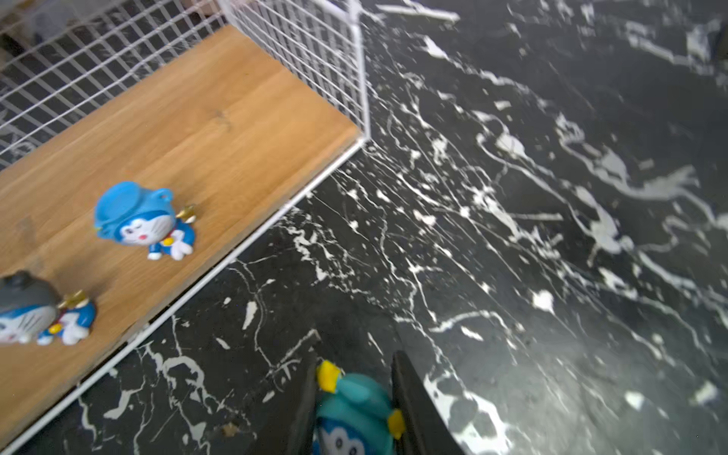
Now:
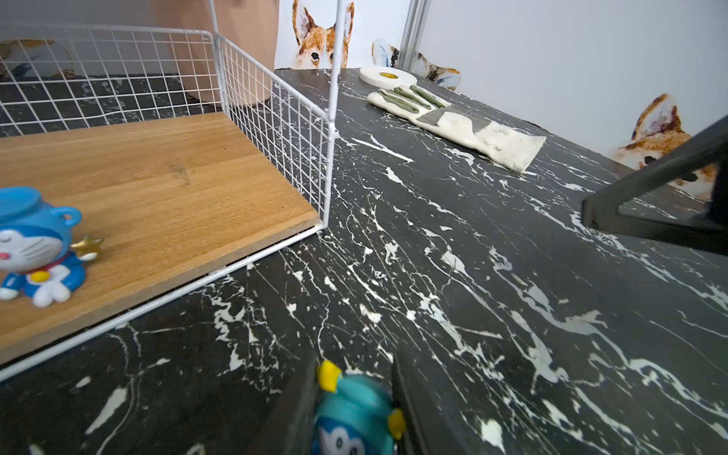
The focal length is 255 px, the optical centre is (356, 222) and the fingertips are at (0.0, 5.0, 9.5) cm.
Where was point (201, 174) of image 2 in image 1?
[237, 112]
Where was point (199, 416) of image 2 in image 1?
[308, 312]
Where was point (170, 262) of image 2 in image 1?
[247, 208]
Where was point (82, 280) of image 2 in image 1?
[194, 235]
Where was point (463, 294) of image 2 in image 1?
[520, 180]
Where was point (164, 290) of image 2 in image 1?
[251, 230]
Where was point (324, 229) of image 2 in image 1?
[367, 141]
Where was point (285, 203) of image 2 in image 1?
[323, 124]
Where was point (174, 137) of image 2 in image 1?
[199, 75]
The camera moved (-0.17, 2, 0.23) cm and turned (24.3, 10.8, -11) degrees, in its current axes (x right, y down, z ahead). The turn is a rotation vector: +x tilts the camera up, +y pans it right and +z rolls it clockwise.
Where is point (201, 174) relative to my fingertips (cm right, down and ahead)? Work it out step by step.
In image 1: (237, 112)
Lens distortion: small, but non-square pixels can throw off triangulation
Estimated depth: about 19.8 cm
Right of the camera: about -12.0 cm
Down from the camera: about -3.5 cm
From the fingertips = (right, down, depth) - fingertips = (-12.0, -3.5, 19.8) - (0.0, 5.0, 9.5) = (-12.0, -8.5, 10.3) cm
Between the fingers? no
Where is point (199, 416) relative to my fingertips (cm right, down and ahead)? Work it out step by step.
In image 1: (308, 312)
Lens distortion: small
With the camera's turn undone = (308, 312) rotated by (-24.3, -10.8, 11) degrees = (195, 457)
Shift in y = 457 - 416 = 41 px
Pixels from centre = 457 - 222 = 235 px
Depth = (focal length * move down - pixels from centre * move ahead) / shift = (255 * 2 - 235 * 0.23) / 41 = (510 - 54.05) / 41 = 455.95 / 41 = 11.1 cm
Right of the camera: about -6.8 cm
Down from the camera: about 8.0 cm
From the fingertips = (right, down, depth) - fingertips = (-6.8, 8.0, 11.1) - (0.0, 5.0, 9.5) = (-6.8, 3.0, 1.6) cm
Between the fingers? no
